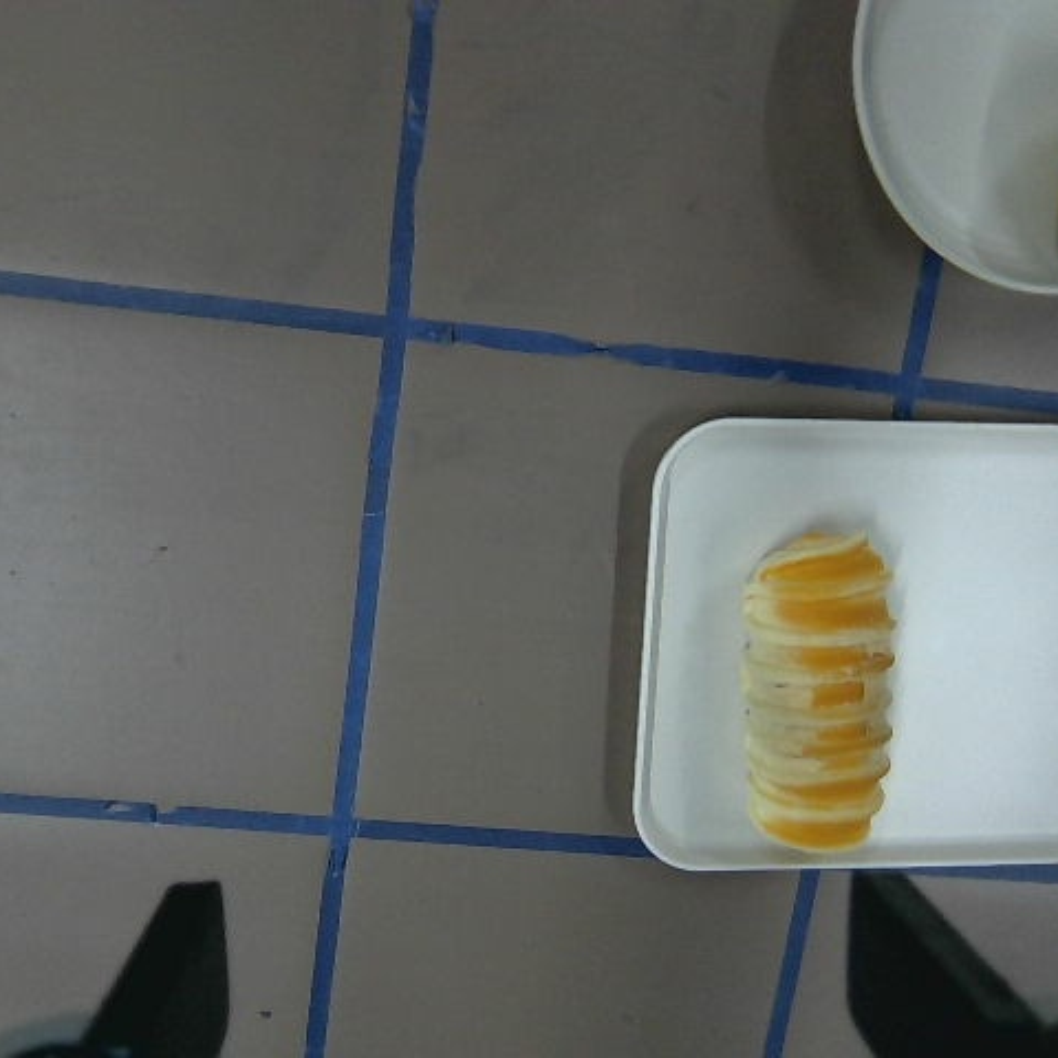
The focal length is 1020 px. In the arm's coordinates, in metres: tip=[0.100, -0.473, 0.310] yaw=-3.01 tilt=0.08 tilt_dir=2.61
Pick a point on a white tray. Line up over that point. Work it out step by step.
White tray: at (1015, 530)
Going straight down, the gripper lands at: (439, 558)
Error right in the picture ≈ 0.278 m
Error up in the picture ≈ 0.006 m
Picture right, in the arm's axes = (cos(yaw), sin(yaw)) = (cos(-3.01), sin(-3.01)) = (-0.991, -0.131)
Picture up, in the arm's axes = (-sin(yaw), cos(yaw)) = (0.131, -0.991)
Move = error right × picture right + error up × picture up = 0.278 × (-0.991, -0.131) + 0.006 × (0.131, -0.991) = (-0.275, -0.042) m
Goal = tip + move = (0.100, -0.473) + (-0.275, -0.042) = (-0.175, -0.515) m
Length of the move = √((-0.275)² + (-0.042)²) = 0.278 m
Lined up before moving (within 0.02 m)? 0.278 ≥ 0.02, so no
